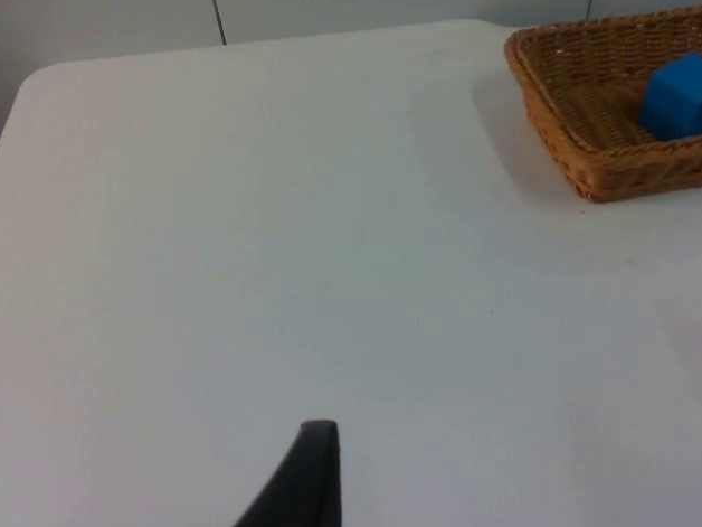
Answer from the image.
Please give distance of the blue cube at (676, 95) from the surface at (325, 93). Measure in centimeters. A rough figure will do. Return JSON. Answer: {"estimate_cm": 31}
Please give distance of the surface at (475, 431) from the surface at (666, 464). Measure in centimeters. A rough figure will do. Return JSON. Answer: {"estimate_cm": 11}
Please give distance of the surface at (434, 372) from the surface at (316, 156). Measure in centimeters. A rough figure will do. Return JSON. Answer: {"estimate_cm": 25}
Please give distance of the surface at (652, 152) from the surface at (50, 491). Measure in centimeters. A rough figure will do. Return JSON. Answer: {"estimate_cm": 46}
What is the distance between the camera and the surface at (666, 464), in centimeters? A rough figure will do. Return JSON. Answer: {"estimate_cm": 40}
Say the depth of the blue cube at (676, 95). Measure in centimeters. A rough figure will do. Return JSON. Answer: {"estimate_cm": 55}
